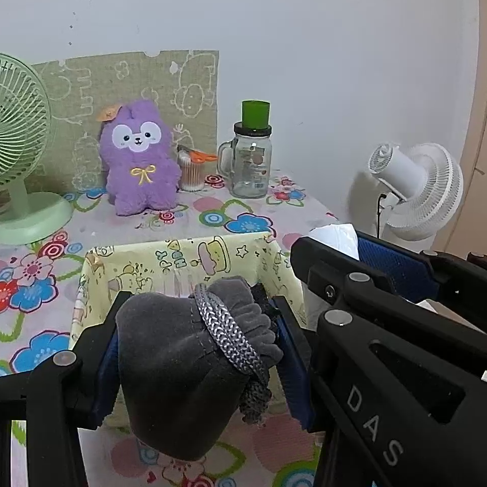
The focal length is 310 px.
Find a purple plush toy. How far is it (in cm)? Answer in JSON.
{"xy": [141, 159], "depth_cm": 53.1}
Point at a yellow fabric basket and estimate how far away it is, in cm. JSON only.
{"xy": [146, 265], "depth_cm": 31.4}
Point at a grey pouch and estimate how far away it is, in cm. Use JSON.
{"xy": [181, 377], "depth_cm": 7.7}
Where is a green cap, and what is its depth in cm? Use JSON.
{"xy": [255, 115], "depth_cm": 53.1}
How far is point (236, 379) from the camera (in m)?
0.07
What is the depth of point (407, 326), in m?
0.06
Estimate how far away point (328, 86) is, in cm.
68.4
